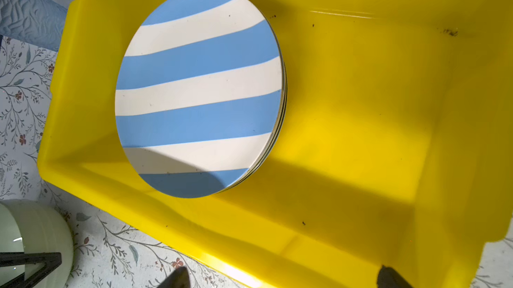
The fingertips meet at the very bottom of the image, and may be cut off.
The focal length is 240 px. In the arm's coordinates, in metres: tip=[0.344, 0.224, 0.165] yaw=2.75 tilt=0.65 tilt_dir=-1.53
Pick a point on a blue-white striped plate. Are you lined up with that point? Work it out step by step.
Blue-white striped plate: pixel (201, 98)
Spot straight below the gripper: (328, 217)
Error right in the picture ≈ -0.120 m
Error up in the picture ≈ 0.115 m
Picture right, in the arm's axes = (cos(yaw), sin(yaw)) = (cos(2.75), sin(2.75)) = (-0.924, 0.382)
Picture up, in the arm's axes = (-sin(yaw), cos(yaw)) = (-0.382, -0.924)
Move = error right · picture right + error up · picture up = -0.120 · (-0.924, 0.382) + 0.115 · (-0.382, -0.924) = (0.067, -0.152) m
New position = tip + move = (0.344, 0.224) + (0.067, -0.152) = (0.411, 0.072) m
Distance to move = √(0.067² + (-0.152)²) = 0.166 m
Lined up (within 0.02 m)? 0.166 ≥ 0.02, so no
